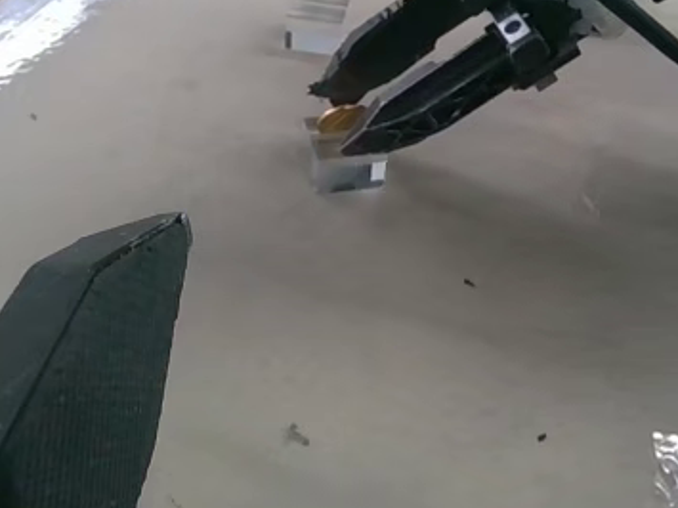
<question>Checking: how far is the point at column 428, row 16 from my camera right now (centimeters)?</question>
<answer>Maybe 28.4 centimeters.</answer>
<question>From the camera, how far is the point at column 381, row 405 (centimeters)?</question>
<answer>Somewhere near 23.5 centimeters.</answer>
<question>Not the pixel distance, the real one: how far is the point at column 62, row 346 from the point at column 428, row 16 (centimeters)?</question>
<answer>Around 24.4 centimeters, point to point.</answer>
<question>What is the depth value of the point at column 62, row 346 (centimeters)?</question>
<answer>Roughly 6.9 centimeters.</answer>
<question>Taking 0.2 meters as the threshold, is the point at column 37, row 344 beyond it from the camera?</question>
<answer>no</answer>
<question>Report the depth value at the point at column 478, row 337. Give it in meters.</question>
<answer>Maybe 0.256 meters.</answer>
